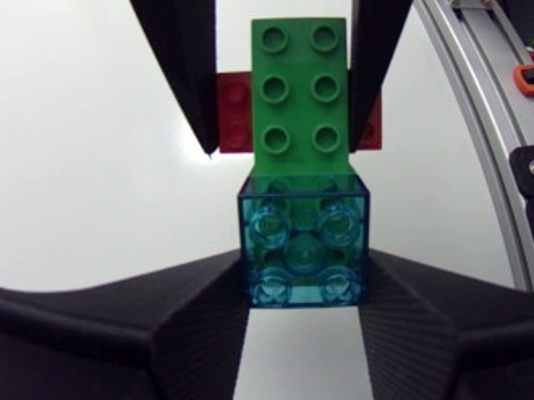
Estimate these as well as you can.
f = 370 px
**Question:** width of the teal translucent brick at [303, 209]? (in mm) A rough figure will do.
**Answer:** 30 millimetres

